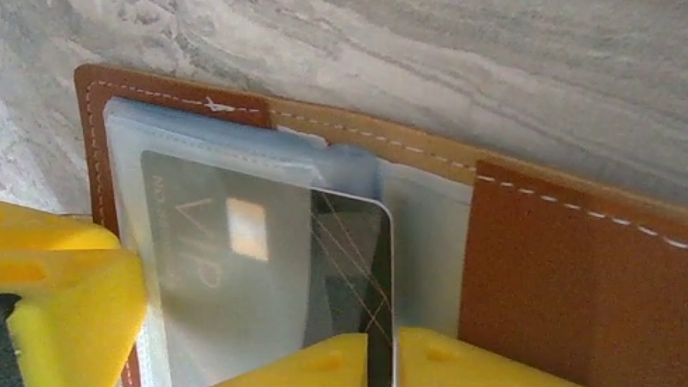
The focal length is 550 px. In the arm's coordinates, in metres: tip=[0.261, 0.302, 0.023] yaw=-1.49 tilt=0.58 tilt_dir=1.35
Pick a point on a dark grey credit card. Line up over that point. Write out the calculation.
Dark grey credit card: at (335, 276)
Where the gripper would land: (404, 336)
Error right in the image: about -0.008 m
Error up in the image: about 0.014 m
Image right, in the arm's axes = (cos(yaw), sin(yaw)) = (cos(-1.49), sin(-1.49)) = (0.081, -0.997)
Image up, in the arm's axes = (-sin(yaw), cos(yaw)) = (0.997, 0.081)
Move = error right * image right + error up * image up = -0.008 * (0.081, -0.997) + 0.014 * (0.997, 0.081) = (0.013, 0.009) m
New position = tip + move = (0.261, 0.302) + (0.013, 0.009) = (0.274, 0.311) m
Distance to move = sqrt(0.013^2 + 0.009^2) = 0.016 m
Already lined up (within 0.02 m)? 0.016 < 0.02, so yes
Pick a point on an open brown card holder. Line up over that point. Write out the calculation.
Open brown card holder: at (602, 289)
Where the gripper would land: (404, 336)
Error right in the image: about 0.033 m
Error up in the image: about 0.020 m
Image right, in the arm's axes = (cos(yaw), sin(yaw)) = (cos(-1.49), sin(-1.49)) = (0.081, -0.997)
Image up, in the arm's axes = (-sin(yaw), cos(yaw)) = (0.997, 0.081)
Move = error right * image right + error up * image up = 0.033 * (0.081, -0.997) + 0.020 * (0.997, 0.081) = (0.023, -0.031) m
New position = tip + move = (0.261, 0.302) + (0.023, -0.031) = (0.284, 0.271) m
Distance to move = sqrt(0.023^2 + (-0.031)^2) = 0.039 m
Already lined up (within 0.02 m)? 0.039 >= 0.02, so no
